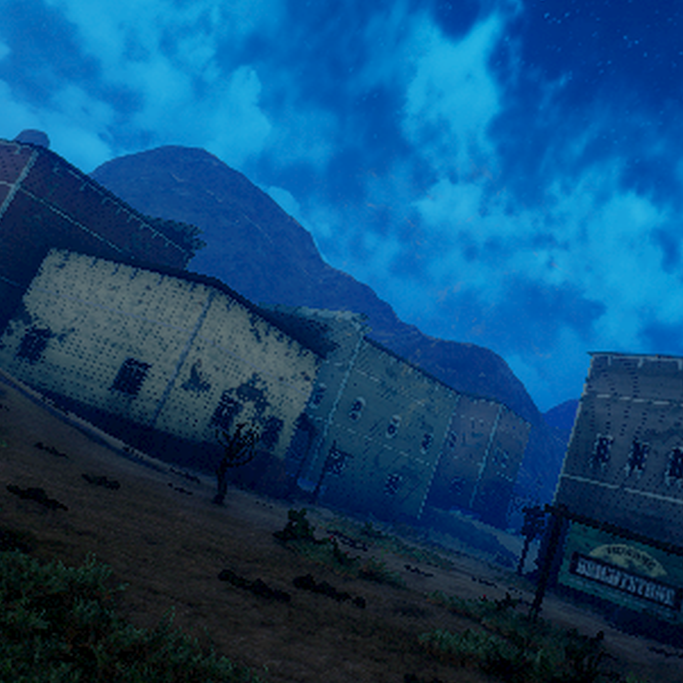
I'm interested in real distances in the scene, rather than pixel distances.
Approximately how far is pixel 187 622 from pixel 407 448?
5147 cm

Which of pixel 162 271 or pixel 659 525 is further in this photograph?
pixel 162 271

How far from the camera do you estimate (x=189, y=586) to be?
7.12m

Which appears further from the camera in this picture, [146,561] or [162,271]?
[162,271]

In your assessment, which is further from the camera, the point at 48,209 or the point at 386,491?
the point at 386,491

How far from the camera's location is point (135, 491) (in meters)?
13.9

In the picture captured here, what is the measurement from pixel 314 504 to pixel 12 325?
666 inches

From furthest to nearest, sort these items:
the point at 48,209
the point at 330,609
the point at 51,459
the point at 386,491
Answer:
the point at 386,491 > the point at 48,209 > the point at 51,459 > the point at 330,609

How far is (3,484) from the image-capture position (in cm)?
958

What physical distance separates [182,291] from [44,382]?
7.15 meters

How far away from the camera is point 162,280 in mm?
33063

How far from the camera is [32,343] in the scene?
114ft

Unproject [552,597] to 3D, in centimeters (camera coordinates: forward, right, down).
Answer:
(2655, 777, 924)

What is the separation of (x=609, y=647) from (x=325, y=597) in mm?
9105

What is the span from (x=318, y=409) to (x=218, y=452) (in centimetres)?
1855

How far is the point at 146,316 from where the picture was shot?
32.8 metres

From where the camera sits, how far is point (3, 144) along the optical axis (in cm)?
3765

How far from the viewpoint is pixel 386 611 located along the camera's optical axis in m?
9.69

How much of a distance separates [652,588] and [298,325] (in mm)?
29920

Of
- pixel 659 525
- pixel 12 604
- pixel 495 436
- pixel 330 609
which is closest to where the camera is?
pixel 12 604

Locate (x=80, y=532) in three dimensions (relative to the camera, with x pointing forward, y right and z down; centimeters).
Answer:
(809, -254, 187)

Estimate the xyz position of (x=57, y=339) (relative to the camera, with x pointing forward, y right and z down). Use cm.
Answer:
(3449, -1213, -28)

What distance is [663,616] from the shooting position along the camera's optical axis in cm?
1268
